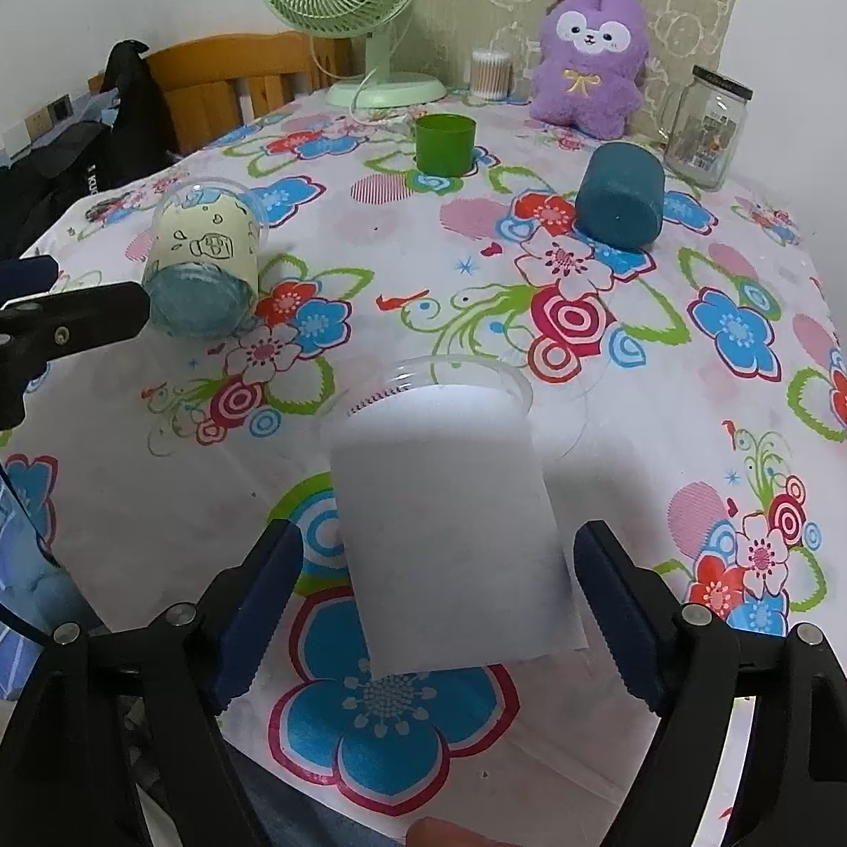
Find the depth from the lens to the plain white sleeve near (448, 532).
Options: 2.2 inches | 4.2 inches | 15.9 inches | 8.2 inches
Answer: 4.2 inches
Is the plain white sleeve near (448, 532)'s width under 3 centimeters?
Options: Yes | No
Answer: No
